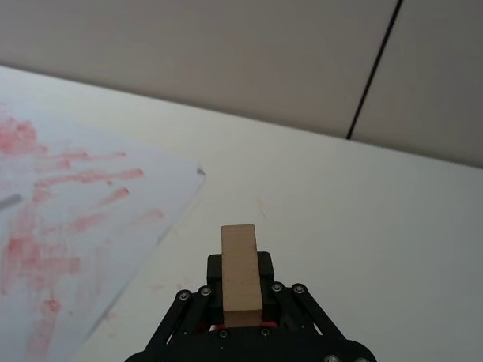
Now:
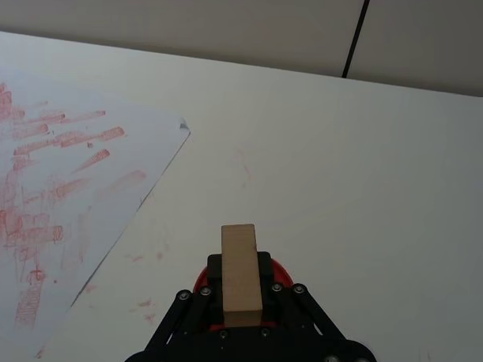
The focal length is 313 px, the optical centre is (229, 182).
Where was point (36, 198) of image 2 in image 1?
[55, 230]
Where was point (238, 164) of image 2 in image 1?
[251, 209]
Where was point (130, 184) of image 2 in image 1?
[148, 222]
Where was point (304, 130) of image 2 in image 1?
[312, 183]
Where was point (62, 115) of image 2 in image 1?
[84, 154]
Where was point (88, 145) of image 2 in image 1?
[108, 182]
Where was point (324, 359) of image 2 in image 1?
on the gripper
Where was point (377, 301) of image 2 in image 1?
[390, 347]
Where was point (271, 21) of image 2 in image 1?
[283, 87]
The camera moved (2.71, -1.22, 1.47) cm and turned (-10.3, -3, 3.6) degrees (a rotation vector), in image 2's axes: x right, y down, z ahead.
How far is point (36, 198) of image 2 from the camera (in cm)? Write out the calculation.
In image 1: (55, 230)
Lens distortion: small
Without the rotation = (55, 230) rotated by (10.3, 3, -3.6) degrees = (80, 183)
Parallax in x = 80 - 36 = 44 px
Pixels from centre = 80 - 229 = -149 px
Depth = (focal length * move right - pixels from centre * move ahead) / parallax = (313 * 2.71 - (-149) * 1.47) / 44 = (848.23 - (-219.03)) / 44 = 1067.26 / 44 = 24.3 cm
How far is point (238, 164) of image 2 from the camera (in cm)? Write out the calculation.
In image 1: (251, 209)
Lens distortion: small
Without the rotation = (251, 209) rotated by (10.3, 3, -3.6) degrees = (268, 151)
Parallax in x = 268 - 238 = 30 px
Pixels from centre = 268 - 229 = 39 px
Depth = (focal length * move right - pixels from centre * move ahead) / parallax = (313 * 2.71 - 39 * 1.47) / 30 = (848.23 - 57.33) / 30 = 790.9 / 30 = 26.4 cm
